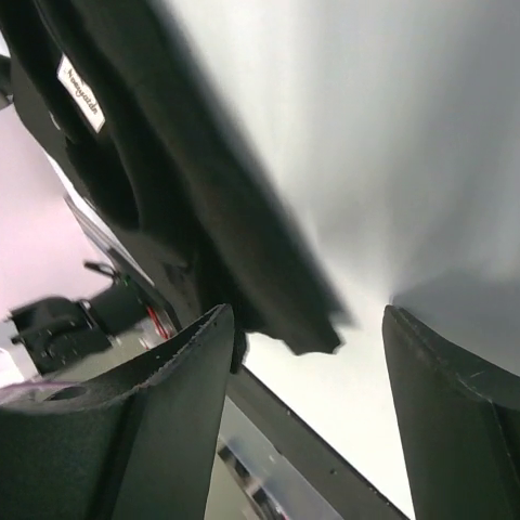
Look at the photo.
Query: How far ahead of the fingertips is the black shirt at (166, 206), measured along the gripper's pointing direction, in millimetres? A rough figure will do.
Result: 67 mm
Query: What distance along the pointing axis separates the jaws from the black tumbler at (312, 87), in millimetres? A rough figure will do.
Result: not in view
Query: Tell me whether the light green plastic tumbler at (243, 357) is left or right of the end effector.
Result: not in view
